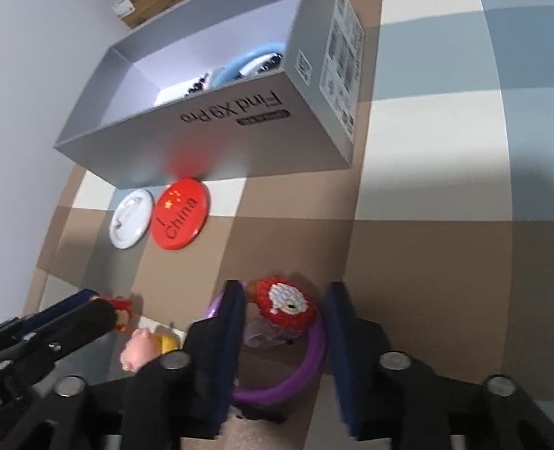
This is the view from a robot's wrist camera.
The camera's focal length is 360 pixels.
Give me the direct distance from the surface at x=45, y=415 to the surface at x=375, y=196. ~13.6 cm
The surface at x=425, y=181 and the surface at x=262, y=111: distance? ~7.0 cm
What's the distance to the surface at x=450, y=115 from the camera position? ~13.7 cm
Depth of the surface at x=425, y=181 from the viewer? ~13.3 cm
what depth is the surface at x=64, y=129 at ~20.7 cm
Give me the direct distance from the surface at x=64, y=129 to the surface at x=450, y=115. ~23.3 cm
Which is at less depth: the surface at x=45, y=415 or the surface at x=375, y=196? The surface at x=45, y=415
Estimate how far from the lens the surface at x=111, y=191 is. ~25.4 cm
